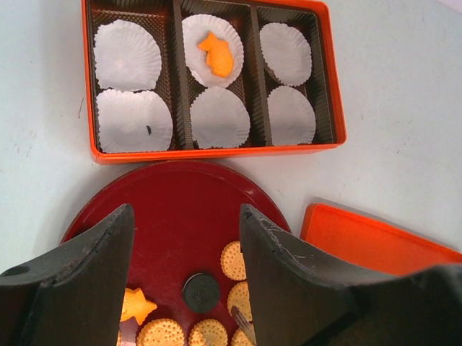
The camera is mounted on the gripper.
If you swept your eyes down from the top edge of the picture, which of the white liner or the cookies would you come to first?
the white liner
From the wrist camera's view, if the gripper slides left, is it moving away from or toward the cookies?
away from
